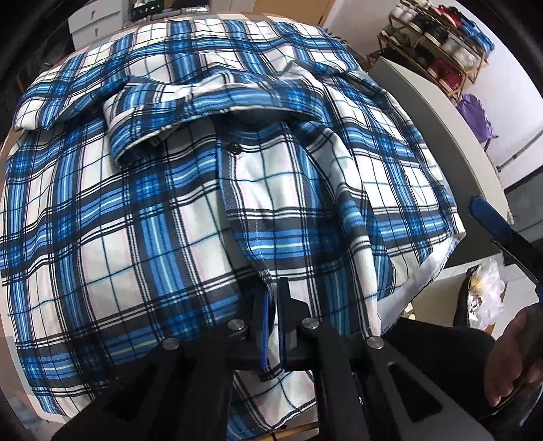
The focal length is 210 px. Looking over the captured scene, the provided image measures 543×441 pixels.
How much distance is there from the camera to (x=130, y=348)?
86 mm

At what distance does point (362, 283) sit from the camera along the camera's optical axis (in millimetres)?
110

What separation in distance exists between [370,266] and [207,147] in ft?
0.43

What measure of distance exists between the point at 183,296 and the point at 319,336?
7.9cm

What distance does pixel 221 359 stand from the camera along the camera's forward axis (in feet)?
0.18

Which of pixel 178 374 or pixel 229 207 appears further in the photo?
pixel 229 207

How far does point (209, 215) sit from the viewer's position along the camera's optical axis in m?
0.12

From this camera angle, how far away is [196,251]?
0.12 meters

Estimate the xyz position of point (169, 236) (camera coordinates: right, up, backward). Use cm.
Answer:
(-6.2, -0.3, -11.5)

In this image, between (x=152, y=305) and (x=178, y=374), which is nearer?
(x=178, y=374)

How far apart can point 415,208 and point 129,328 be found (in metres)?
0.25

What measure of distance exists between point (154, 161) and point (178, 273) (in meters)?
0.08

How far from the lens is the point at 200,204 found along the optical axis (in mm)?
123

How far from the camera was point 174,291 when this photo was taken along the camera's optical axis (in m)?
0.11

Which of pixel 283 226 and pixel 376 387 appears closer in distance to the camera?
pixel 376 387

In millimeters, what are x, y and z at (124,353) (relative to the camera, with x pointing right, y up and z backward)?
(-86, -70, -83)

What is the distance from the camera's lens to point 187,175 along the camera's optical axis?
127 millimetres
